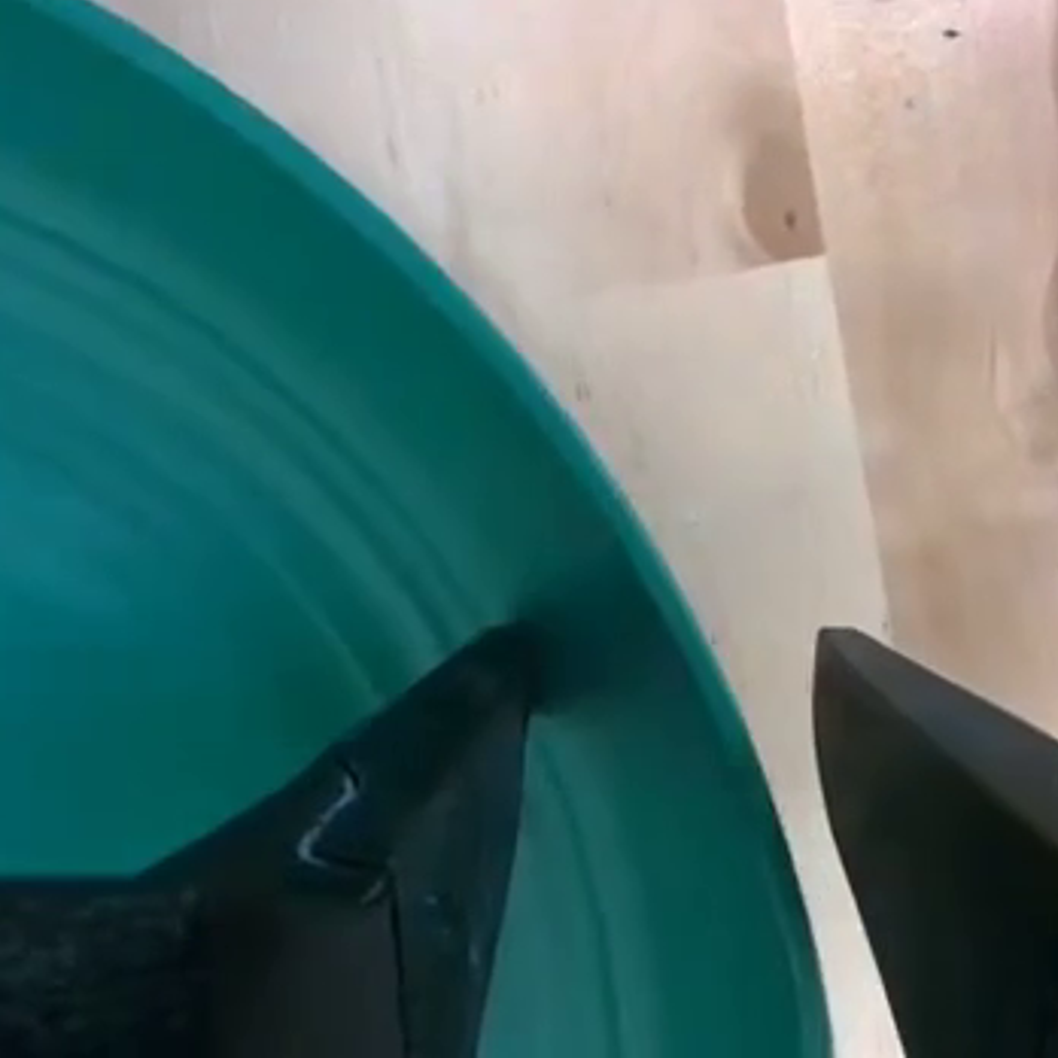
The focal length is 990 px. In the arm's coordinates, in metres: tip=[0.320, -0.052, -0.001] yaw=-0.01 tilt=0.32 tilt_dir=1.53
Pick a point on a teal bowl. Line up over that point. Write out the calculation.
Teal bowl: pixel (117, 466)
Going straight down, the gripper lands at: (705, 671)
Error right in the picture: about -0.064 m
Error up in the picture: about 0.021 m
Picture right, in the arm's axes = (cos(yaw), sin(yaw)) = (cos(-0.01), sin(-0.01)) = (1.000, -0.010)
Picture up, in the arm's axes = (-sin(yaw), cos(yaw)) = (0.010, 1.000)
Move = error right * picture right + error up * picture up = -0.064 * (1.000, -0.010) + 0.021 * (0.010, 1.000) = (-0.064, 0.022) m
Target = tip + move = (0.320, -0.052) + (-0.064, 0.022) = (0.256, -0.030) m
Length of the move = sqrt((-0.064)^2 + 0.022^2) = 0.068 m
Lined up to begin with (within 0.02 m)? 0.068 >= 0.02, so no
